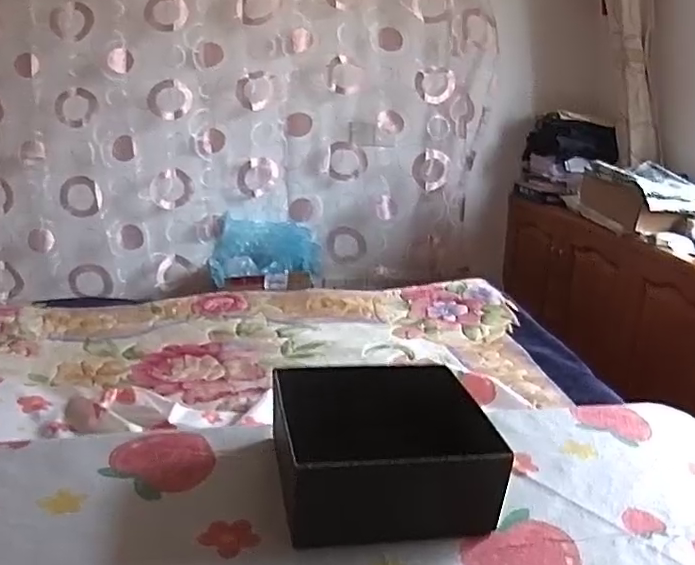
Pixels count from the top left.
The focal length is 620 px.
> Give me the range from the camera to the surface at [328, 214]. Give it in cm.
Approximately 230.0 centimeters.
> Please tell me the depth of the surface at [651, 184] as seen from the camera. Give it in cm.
Approximately 175.4 centimeters.
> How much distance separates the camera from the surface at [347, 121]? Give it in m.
Approximately 2.225 meters.
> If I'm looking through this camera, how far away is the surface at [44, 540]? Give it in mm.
Approximately 309 millimeters.
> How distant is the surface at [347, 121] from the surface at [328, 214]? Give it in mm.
Approximately 360 millimeters.
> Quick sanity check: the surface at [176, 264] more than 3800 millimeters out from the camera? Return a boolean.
False
